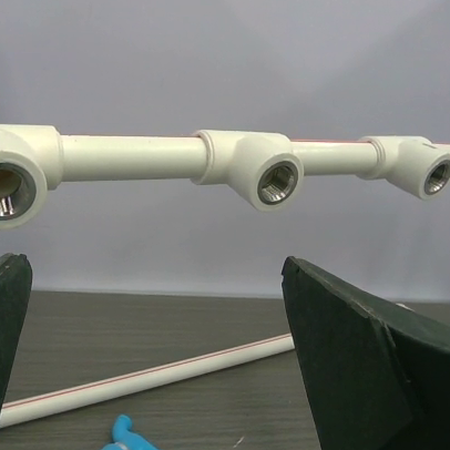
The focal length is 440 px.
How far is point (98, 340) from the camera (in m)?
0.670
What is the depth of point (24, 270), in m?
0.137
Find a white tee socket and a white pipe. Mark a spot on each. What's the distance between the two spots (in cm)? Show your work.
White tee socket: pixel (257, 164), depth: about 24.3 cm
White pipe: pixel (92, 156), depth: about 22.3 cm
Offset in the image plane: about 8.9 cm
Depth offset = 24.3 - 22.3 = 2.0 cm
Distance = sqrt(offset in the image plane^2 + depth offset^2) = sqrt(8.9^2 + 2.0^2) = 9.1 cm
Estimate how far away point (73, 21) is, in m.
0.661
